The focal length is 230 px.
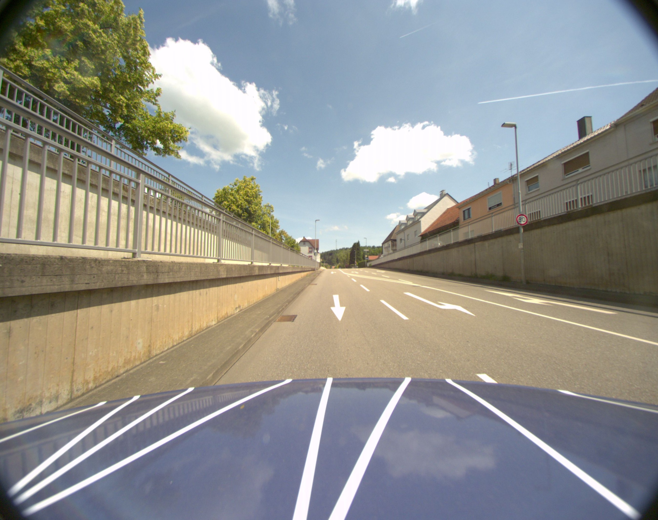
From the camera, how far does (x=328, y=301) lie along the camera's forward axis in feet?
32.3

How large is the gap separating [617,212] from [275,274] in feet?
42.3

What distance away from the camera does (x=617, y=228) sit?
26.2 feet

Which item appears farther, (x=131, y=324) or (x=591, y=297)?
(x=591, y=297)

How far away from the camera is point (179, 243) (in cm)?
421

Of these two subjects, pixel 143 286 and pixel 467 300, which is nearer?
pixel 143 286

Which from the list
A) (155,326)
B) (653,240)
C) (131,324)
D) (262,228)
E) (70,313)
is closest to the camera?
(70,313)

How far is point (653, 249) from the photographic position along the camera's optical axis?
7110mm

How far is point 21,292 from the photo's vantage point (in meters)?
1.92

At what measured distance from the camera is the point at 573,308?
23.1 ft

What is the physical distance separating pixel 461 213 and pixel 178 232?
3298cm

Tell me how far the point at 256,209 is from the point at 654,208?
878 inches

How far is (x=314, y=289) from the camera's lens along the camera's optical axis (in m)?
14.1

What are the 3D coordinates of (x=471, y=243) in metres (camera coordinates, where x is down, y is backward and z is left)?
(-1.34, -16.15, -9.88)

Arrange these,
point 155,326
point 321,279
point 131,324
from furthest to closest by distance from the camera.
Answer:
point 321,279 > point 155,326 > point 131,324

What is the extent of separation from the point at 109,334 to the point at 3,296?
113cm

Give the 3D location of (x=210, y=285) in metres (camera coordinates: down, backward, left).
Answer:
(0.49, -4.92, 2.55)

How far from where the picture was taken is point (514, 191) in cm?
2144

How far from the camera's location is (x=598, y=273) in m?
8.58

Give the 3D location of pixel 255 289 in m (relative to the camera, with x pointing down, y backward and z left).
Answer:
(0.95, -8.19, 2.64)

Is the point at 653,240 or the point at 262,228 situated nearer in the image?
the point at 653,240

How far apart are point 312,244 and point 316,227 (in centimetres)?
4237

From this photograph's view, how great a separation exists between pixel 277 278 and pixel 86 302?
29.7ft
